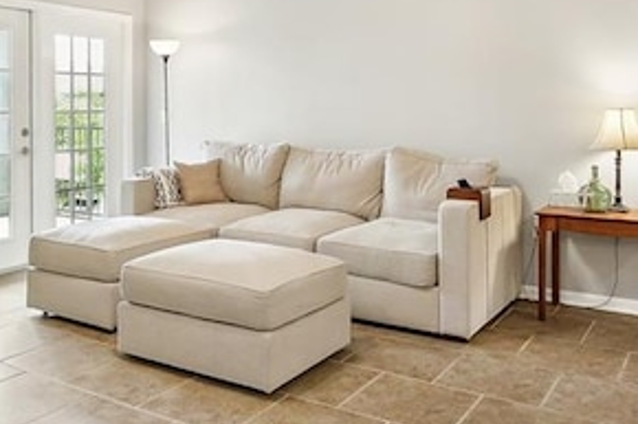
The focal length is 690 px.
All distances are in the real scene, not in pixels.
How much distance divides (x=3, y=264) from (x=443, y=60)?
3.49 metres

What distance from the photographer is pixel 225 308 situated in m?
3.02

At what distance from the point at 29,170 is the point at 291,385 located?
3021 millimetres

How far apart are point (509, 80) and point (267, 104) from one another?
75.8 inches

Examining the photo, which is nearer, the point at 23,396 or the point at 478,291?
the point at 23,396

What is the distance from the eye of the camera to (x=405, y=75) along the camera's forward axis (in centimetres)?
482

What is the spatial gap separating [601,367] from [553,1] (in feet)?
7.22

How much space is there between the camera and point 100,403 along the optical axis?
114 inches

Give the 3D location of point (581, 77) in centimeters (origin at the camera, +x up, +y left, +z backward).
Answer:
(83, -159, -425)

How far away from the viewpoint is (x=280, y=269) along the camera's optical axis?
3.20 meters

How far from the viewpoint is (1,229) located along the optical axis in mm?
4964

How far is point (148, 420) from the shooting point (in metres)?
2.76

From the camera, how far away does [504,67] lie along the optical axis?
14.7 feet

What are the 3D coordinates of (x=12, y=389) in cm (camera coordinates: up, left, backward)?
(-75, 132, -300)

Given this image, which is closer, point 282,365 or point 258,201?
point 282,365

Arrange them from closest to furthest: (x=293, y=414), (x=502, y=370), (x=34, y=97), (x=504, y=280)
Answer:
(x=293, y=414), (x=502, y=370), (x=504, y=280), (x=34, y=97)

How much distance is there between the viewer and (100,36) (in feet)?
18.3

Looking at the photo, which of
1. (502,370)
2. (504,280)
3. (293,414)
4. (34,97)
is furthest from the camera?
(34,97)

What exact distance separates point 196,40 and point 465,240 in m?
3.23

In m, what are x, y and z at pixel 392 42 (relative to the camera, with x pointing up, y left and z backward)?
(1.21, -0.52, -4.84)

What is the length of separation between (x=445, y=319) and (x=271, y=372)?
3.72 feet

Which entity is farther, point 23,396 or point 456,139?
point 456,139

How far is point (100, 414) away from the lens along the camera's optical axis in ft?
9.18
